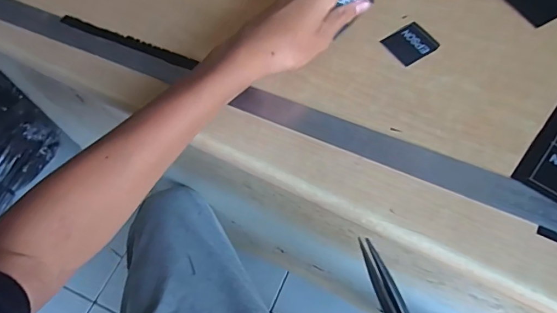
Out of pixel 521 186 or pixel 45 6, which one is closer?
pixel 521 186

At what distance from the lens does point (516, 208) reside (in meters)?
0.31

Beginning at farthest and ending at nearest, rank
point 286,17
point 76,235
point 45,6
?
point 45,6
point 286,17
point 76,235

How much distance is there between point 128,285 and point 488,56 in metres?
0.50

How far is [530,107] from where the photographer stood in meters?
0.35

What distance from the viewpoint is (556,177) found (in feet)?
1.04

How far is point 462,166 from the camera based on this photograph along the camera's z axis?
33.1cm

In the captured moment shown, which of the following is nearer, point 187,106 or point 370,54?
point 187,106

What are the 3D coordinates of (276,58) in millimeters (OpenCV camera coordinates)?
(-1, -77, 336)

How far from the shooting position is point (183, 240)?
584mm

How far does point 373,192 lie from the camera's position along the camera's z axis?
326mm

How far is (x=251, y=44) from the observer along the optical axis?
330 mm

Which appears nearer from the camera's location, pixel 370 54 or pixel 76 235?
pixel 76 235

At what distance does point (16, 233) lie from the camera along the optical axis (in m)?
0.28

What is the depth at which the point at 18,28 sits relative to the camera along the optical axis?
44.8 centimetres

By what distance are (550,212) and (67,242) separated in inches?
13.49

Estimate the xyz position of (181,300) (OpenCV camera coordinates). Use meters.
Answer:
(-0.116, 0.172, 0.521)

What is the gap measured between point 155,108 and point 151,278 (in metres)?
0.30

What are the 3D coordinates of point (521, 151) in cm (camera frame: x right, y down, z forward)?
(19.3, -0.4, 32.9)

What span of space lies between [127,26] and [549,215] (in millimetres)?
416

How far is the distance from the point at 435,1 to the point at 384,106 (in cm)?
14.0

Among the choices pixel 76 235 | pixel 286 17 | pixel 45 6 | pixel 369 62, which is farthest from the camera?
pixel 45 6

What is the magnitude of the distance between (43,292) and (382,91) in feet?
0.98
